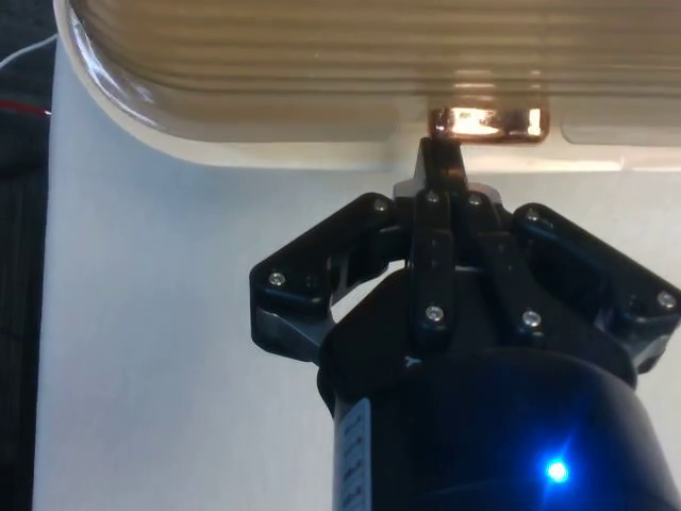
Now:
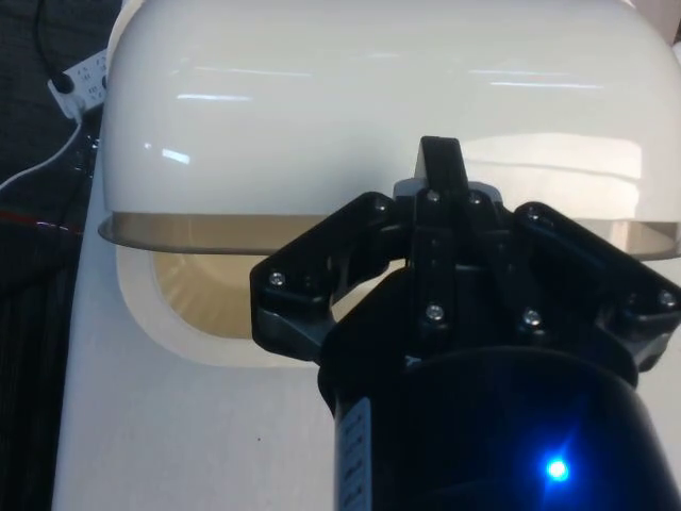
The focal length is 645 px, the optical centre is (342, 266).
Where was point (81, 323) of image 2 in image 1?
[57, 168]
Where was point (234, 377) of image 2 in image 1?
[252, 241]
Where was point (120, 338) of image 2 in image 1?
[107, 188]
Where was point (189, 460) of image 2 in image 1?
[199, 345]
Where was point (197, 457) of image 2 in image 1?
[208, 341]
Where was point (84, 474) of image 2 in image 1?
[72, 359]
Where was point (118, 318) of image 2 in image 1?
[103, 162]
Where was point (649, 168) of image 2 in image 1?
out of view
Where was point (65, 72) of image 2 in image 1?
out of view
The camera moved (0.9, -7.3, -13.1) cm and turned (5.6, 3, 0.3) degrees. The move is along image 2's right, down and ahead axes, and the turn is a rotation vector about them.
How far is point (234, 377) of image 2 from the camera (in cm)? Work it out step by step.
Match in image 1: (252, 241)
Lens distortion: small
Corrected for the turn = (252, 241) rotated by (-5.6, -3, -0.3) degrees = (217, 305)
Disparity in y = 305 - 377 = -72 px
Pixels from centre = 305 - 266 = 39 px
Depth = (focal length · move down - pixels from centre · move ahead) / disparity = (645 · (-7.3) - 39 · (-13.1)) / (-72) = (-4708.5 - (-510.9)) / (-72) = -4197.6 / (-72) = 58.3 cm
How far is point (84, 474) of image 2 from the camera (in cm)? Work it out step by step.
Match in image 1: (72, 359)
Lens distortion: small
Corrected for the turn = (72, 359) rotated by (-5.6, -3, -0.3) degrees = (26, 429)
Disparity in x = 26 - 84 = -58 px
Pixels from centre = 26 - 342 = -316 px
Depth = (focal length · move right - pixels from centre · move ahead) / disparity = (645 · 0.9 - (-316) · (-13.1)) / (-58) = (580.5 - 4139.6) / (-58) = -3559.1 / (-58) = 61.4 cm
